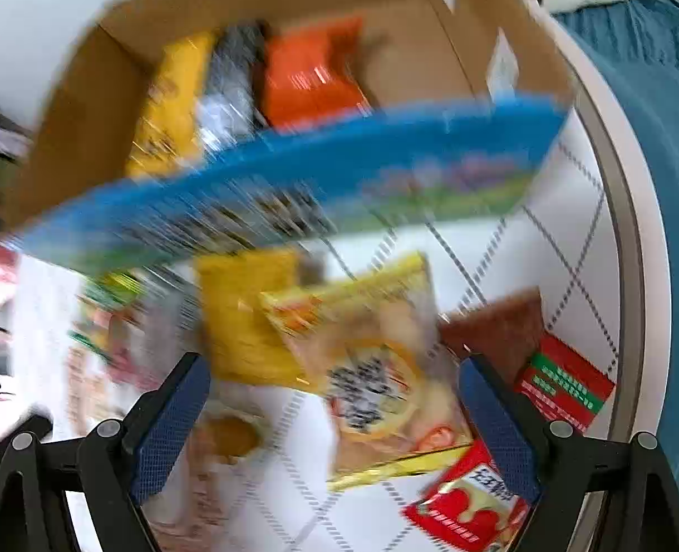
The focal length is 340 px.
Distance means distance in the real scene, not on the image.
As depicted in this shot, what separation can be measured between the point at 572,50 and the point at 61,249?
421mm

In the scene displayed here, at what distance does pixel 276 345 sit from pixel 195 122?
168 millimetres

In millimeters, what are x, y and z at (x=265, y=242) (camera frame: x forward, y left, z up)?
(201, 44, 20)

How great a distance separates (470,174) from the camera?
0.450 feet

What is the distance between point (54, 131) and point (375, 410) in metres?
0.305

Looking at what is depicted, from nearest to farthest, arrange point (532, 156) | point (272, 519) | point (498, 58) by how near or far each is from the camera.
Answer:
point (532, 156) < point (498, 58) < point (272, 519)

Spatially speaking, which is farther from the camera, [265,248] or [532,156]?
[265,248]

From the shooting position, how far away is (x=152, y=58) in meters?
0.274

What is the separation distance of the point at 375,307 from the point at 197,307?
0.124 m

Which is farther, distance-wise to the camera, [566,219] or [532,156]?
[566,219]

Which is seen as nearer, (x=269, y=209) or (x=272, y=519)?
(x=269, y=209)

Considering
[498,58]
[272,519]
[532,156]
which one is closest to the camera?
[532,156]

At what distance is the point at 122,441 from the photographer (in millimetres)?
63

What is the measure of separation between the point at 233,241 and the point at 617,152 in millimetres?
263

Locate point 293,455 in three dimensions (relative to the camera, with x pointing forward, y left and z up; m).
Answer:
(0.199, 0.029, -0.115)

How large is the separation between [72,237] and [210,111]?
129mm

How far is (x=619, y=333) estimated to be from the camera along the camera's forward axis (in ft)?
0.516

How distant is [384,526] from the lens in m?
0.178

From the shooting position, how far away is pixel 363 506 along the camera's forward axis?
18.3 cm

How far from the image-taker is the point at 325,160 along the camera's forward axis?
4.71 inches

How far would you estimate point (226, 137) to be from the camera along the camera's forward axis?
0.704 ft

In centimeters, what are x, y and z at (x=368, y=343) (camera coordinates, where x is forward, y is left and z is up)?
(16.4, -1.4, -3.3)

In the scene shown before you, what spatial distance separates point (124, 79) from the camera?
25.7 centimetres
